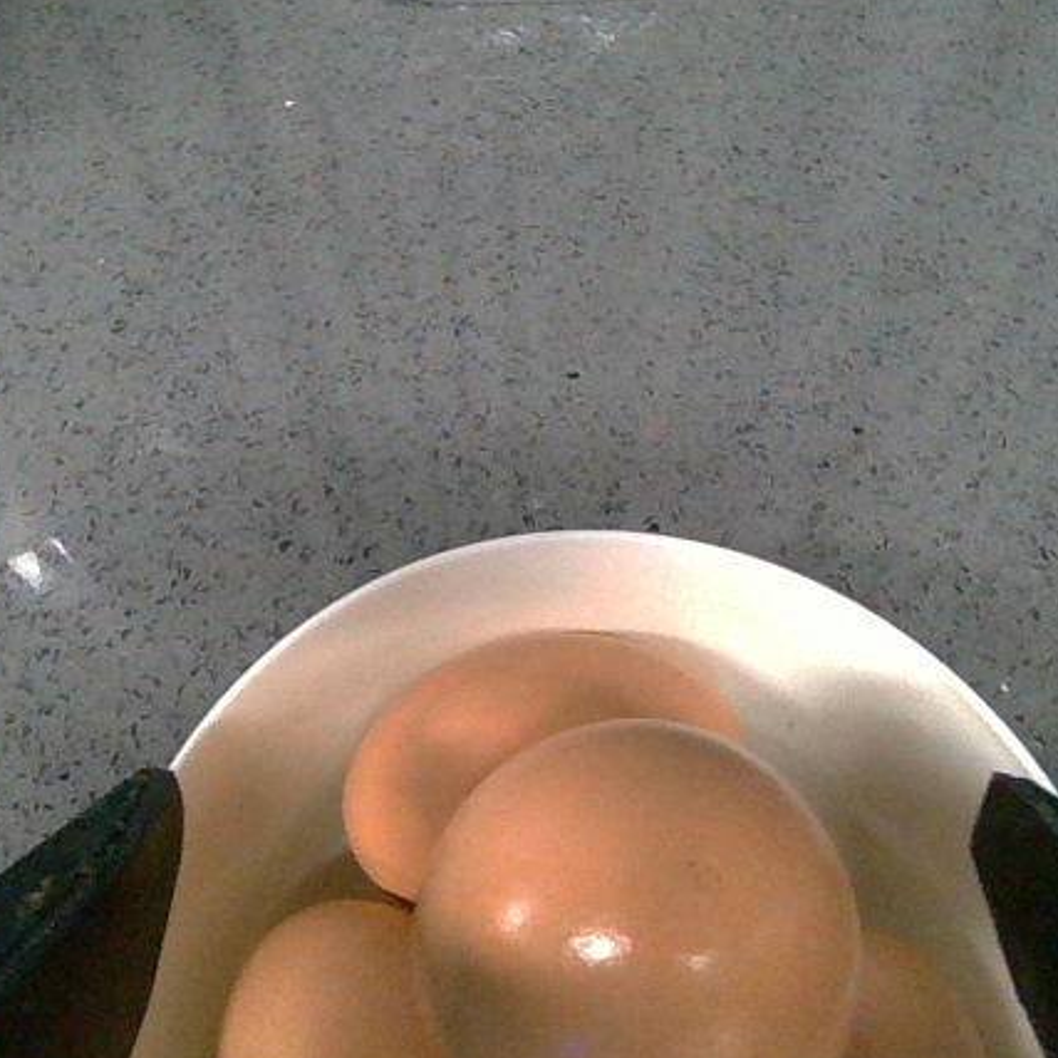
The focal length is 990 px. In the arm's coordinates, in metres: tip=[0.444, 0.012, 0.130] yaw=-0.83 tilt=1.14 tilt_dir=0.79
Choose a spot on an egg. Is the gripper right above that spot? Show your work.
Egg: at (638, 930)
Where the gripper would land: (559, 803)
Gap right in the picture ~ 0.006 m
Gap up in the picture ~ -0.016 m
Picture right, in the arm's axes = (cos(yaw), sin(yaw)) = (cos(-0.83), sin(-0.83)) = (0.675, -0.738)
Picture up, in the arm's axes = (-sin(yaw), cos(yaw)) = (0.738, 0.675)
Move = gap right * picture right + gap up * picture up = 0.006 * (0.675, -0.738) + (-0.016) * (0.738, 0.675) = (-0.008, -0.015) m
Target = tip + move = (0.444, 0.012) + (-0.008, -0.015) = (0.436, -0.003) m
Length of the move = sqrt((-0.008)**2 + (-0.015)**2) = 0.017 m
Lined up (within 0.02 m)? 0.017 < 0.02, so yes
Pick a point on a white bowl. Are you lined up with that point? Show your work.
White bowl: at (885, 742)
Where the gripper would land: (559, 803)
Gap right in the picture ~ 0.042 m
Gap up in the picture ~ 0.018 m
Picture right, in the arm's axes = (cos(yaw), sin(yaw)) = (cos(-0.83), sin(-0.83)) = (0.675, -0.738)
Picture up, in the arm's axes = (-sin(yaw), cos(yaw)) = (0.738, 0.675)
Move = gap right * picture right + gap up * picture up = 0.042 * (0.675, -0.738) + 0.018 * (0.738, 0.675) = (0.042, -0.019) m
Target = tip + move = (0.444, 0.012) + (0.042, -0.019) = (0.486, -0.007) m
Length of the move = sqrt(0.042**2 + (-0.019)**2) = 0.046 m
Lined up (within 0.02 m)? 0.046 >= 0.02, so no
